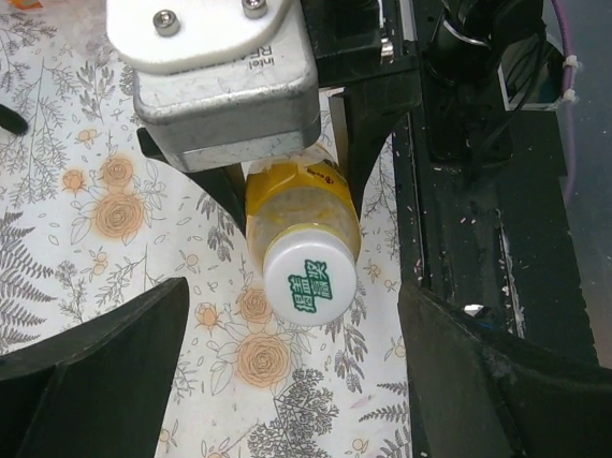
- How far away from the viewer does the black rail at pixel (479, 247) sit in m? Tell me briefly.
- Its depth is about 0.345 m.
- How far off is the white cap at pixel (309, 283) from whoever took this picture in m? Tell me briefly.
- It's about 0.130 m away.
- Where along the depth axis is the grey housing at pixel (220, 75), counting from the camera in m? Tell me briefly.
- The camera is 0.092 m from the grey housing at pixel (220, 75).
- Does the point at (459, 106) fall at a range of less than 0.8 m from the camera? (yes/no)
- yes
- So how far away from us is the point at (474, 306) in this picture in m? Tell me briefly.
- The point at (474, 306) sits about 0.330 m away.
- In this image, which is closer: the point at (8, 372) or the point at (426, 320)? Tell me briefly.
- Pretty sure it's the point at (8, 372).
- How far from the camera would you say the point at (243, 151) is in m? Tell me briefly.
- Looks like 0.107 m.
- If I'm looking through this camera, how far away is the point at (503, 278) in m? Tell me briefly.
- That's 0.336 m.
